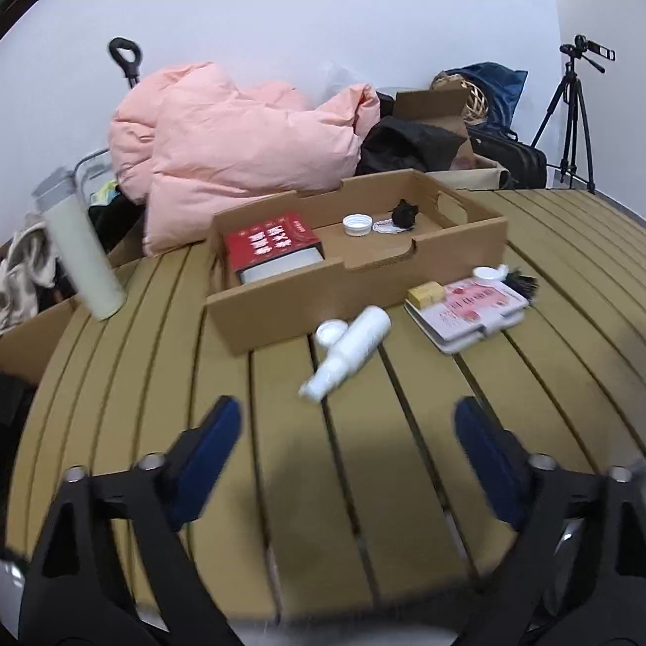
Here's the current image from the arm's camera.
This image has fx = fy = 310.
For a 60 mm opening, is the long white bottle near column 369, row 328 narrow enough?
Yes
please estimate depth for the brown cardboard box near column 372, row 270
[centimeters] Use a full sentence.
The brown cardboard box near column 372, row 270 lies at roughly 26.5 cm from the camera.
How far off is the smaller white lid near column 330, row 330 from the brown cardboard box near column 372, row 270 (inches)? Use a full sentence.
The vector from the brown cardboard box near column 372, row 270 to the smaller white lid near column 330, row 330 has a length of 2.6 in.
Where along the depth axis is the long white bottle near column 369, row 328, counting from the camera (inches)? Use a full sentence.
The distance from the camera to the long white bottle near column 369, row 328 is 9.9 in.
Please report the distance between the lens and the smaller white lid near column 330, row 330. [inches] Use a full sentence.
The distance between the lens and the smaller white lid near column 330, row 330 is 10.8 in.
